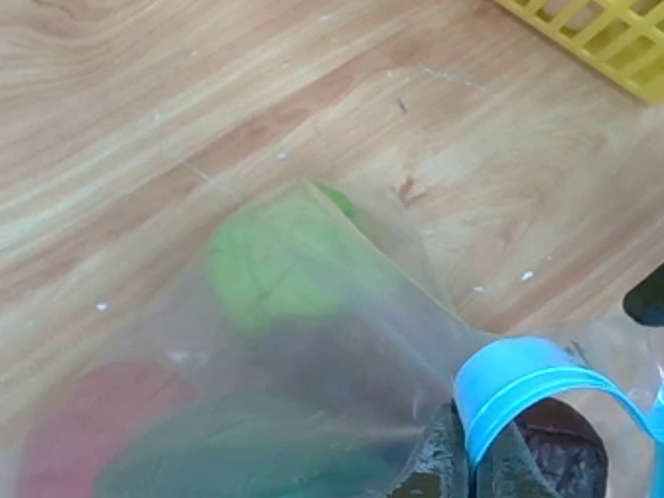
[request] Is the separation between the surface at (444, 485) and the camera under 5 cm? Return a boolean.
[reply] false
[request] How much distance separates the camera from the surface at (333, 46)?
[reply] 42.7 cm
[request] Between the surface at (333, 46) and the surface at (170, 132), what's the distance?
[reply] 8.9 cm
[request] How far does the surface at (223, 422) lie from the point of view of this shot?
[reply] 37.6 cm
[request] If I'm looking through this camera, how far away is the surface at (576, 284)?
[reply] 41.5 cm
